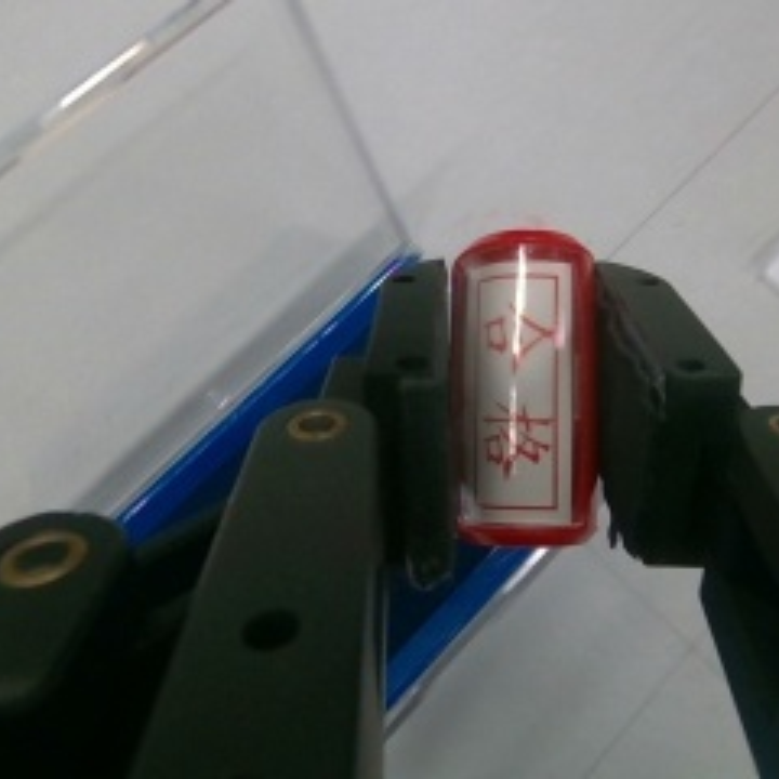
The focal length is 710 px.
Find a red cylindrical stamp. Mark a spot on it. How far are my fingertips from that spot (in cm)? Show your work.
Where the fingertips would meet: at (501, 359), depth ≈ 10.8 cm
Red cylindrical stamp: at (524, 267), depth ≈ 10.0 cm
Ahead = object depth - fingertip depth = 10.0 - 10.8 = -0.8 cm
Right of the fingertips ≈ 0.3 cm
Down from the fingertips ≈ -1.3 cm
Straight-line distance = sqrt(ahead^2 + right^2 + down^2) = sqrt((-0.8)^2 + 0.3^2 + (-1.3)^2) = 1.6 cm
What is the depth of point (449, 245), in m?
0.217
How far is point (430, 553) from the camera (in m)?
0.089
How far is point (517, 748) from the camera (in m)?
0.183
